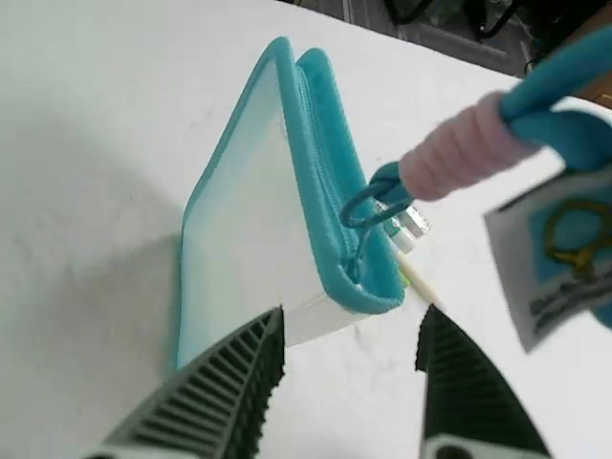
Query: What distance separates the point at (427, 338) from the white table at (87, 106)? (in centimeters) Answer in a sentence.
Result: The distance separating the point at (427, 338) and the white table at (87, 106) is roughly 35.0 centimetres.
Query: Let me know the depth of the point at (151, 32). (in centimeters) Answer in a sentence.
Result: Relative to the camera, the point at (151, 32) sits at a depth of 41.4 centimetres.
Query: closest to cam between the point at (525, 32) and the white table at (87, 106)? Answer in a sentence.
Result: For the point at (525, 32) versus the white table at (87, 106), closer to the camera is the white table at (87, 106).
Query: What depth would a depth sensor at the camera report for the point at (145, 127)? (in centimeters) Answer in a sentence.
Result: The distance between the camera and the point at (145, 127) comes out to 37.3 centimetres.
Query: How far is the point at (188, 186) from me, looking through this camera? (in centimeters) Answer in a sentence.
Result: The z-distance from the camera to the point at (188, 186) is 36.8 centimetres.
Query: Guess how far the point at (427, 119) is from the lens. (in centimeters) Answer in a sentence.
Result: The distance between the camera and the point at (427, 119) comes out to 53.2 centimetres.
Query: Does the gap between the lens and the point at (79, 68) exceed 20 centimetres?
Result: Yes
Query: The point at (427, 338) is how far from the camera? (in centimeters) Answer in a sentence.
Result: From where the picture was taken, the point at (427, 338) is about 11.5 centimetres away.
